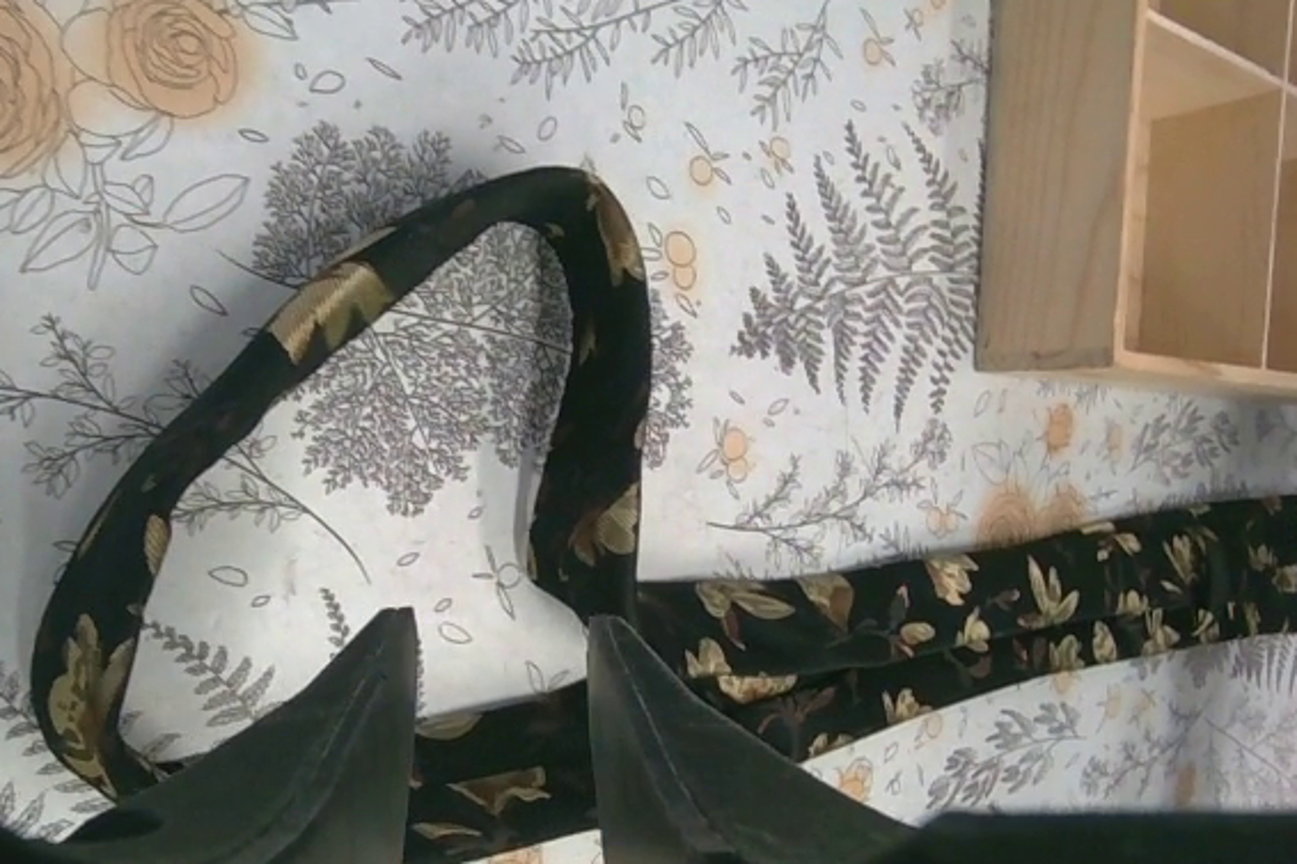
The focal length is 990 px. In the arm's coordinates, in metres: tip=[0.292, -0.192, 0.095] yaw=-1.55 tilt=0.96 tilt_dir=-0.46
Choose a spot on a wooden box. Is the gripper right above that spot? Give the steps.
Wooden box: at (1233, 221)
Where the gripper would land: (294, 570)
Offset right in the picture ≈ 0.369 m
Offset up in the picture ≈ 0.118 m
Picture right, in the arm's axes = (cos(yaw), sin(yaw)) = (cos(-1.55), sin(-1.55)) = (0.021, -1.000)
Picture up, in the arm's axes = (-sin(yaw), cos(yaw)) = (1.000, 0.021)
Move = offset right × picture right + offset up × picture up = 0.369 × (0.021, -1.000) + 0.118 × (1.000, 0.021) = (0.126, -0.367) m
Target = tip + move = (0.292, -0.192) + (0.126, -0.367) = (0.418, -0.559) m
Distance to move = √(0.126² + (-0.367)²) = 0.388 m
Lined up (within 0.02 m)? 0.388 ≥ 0.02, so no
